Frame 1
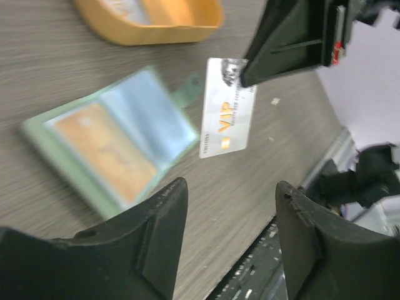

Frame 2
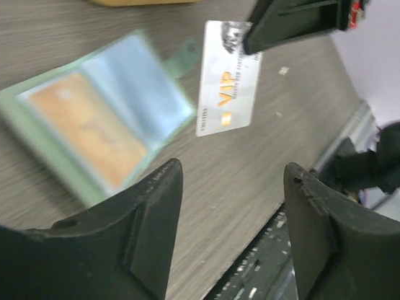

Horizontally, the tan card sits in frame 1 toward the left.
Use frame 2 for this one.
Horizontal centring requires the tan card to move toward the right.
